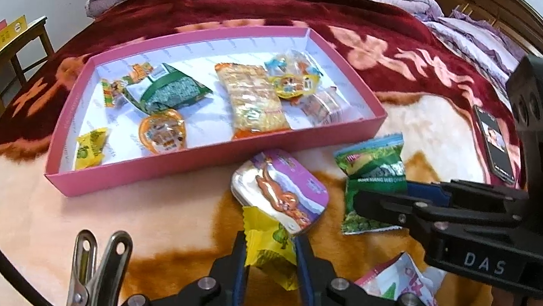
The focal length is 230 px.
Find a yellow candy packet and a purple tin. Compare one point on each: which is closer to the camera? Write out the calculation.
Yellow candy packet: pixel (269, 246), depth ~ 9.8 cm
Purple tin: pixel (271, 182), depth ~ 14.7 cm
Compare the depths: 9.8 < 14.7
Closer to the camera: yellow candy packet
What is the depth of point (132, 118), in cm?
17.9
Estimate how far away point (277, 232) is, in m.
0.104
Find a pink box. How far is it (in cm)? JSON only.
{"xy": [71, 182], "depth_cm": 12.0}
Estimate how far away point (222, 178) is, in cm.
16.3
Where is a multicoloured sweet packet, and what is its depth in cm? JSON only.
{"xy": [373, 165], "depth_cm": 14.6}
